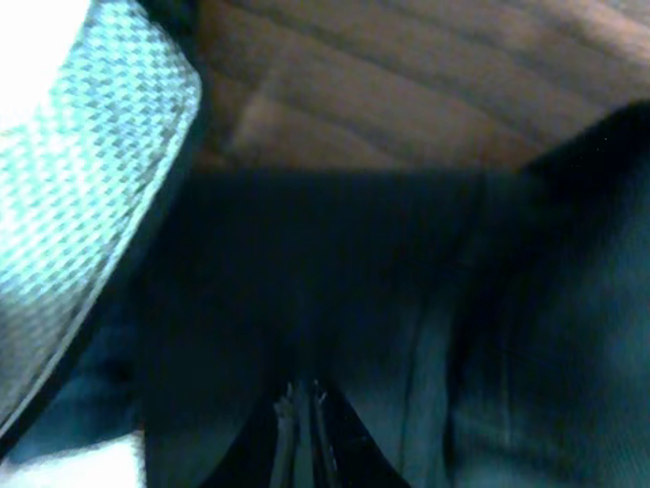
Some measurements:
Taking depth into account, the point at column 459, row 106 and the point at column 126, row 452 are 106mm apart.
From the point at column 50, row 461 to the point at column 416, row 338 it is 82mm.
By my estimate, the point at column 126, row 452 is 93mm from the camera.
As the crow flies, the point at column 161, row 189 to the point at column 461, row 298 is 75mm.
